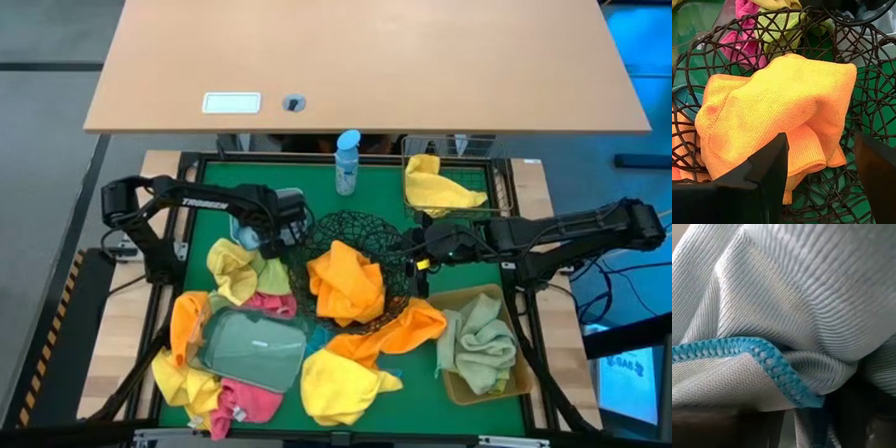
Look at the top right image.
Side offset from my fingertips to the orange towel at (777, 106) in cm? left 3.3 centimetres
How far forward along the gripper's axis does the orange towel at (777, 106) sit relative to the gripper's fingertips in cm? about 8.3 centimetres
